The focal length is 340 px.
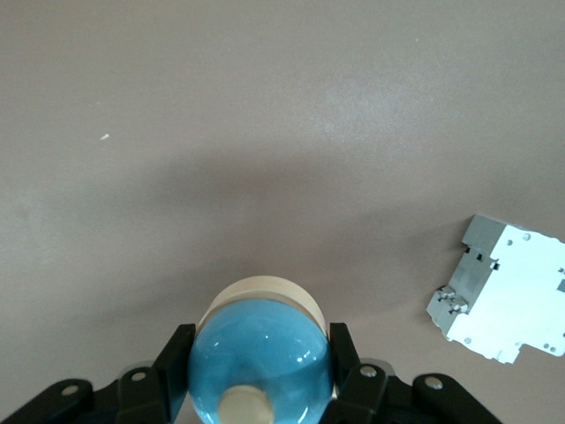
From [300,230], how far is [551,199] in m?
0.159

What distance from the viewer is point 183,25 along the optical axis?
0.205m

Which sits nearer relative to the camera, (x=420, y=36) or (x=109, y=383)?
(x=420, y=36)

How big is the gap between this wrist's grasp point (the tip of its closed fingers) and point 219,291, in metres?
0.078

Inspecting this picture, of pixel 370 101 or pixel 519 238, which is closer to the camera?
pixel 519 238

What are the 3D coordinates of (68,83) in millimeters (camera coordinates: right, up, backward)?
(-137, 82, -214)

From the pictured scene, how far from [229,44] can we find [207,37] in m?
0.014

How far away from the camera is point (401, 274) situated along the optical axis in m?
0.226

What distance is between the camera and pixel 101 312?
24.0 centimetres

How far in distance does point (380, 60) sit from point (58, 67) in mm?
200

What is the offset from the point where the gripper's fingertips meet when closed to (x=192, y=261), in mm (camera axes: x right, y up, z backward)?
(-51, 28, -67)

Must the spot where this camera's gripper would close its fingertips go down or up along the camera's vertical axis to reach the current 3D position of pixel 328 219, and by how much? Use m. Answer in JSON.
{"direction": "up", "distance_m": 0.056}

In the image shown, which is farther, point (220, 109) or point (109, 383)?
point (109, 383)

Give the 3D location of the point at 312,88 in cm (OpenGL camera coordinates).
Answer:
(1.7, 7.6, -20.9)

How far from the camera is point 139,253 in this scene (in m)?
0.231

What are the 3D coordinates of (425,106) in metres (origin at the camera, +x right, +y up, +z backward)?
(0.086, 0.065, -0.207)

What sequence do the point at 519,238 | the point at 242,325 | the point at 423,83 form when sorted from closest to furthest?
1. the point at 242,325
2. the point at 519,238
3. the point at 423,83

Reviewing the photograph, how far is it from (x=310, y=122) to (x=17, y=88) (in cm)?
18.8

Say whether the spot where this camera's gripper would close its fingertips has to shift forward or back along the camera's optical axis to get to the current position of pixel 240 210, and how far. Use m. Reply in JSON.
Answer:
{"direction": "forward", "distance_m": 0.060}

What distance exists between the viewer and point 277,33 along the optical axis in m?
0.204

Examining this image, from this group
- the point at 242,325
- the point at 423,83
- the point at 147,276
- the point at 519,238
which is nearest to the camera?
the point at 242,325

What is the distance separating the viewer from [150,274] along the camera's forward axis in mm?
234

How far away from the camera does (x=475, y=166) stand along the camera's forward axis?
21.2 centimetres

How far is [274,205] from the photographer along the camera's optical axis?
222mm

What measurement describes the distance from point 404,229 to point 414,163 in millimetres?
42

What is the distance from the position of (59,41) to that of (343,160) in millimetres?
191

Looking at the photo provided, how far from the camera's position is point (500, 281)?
7.45 inches
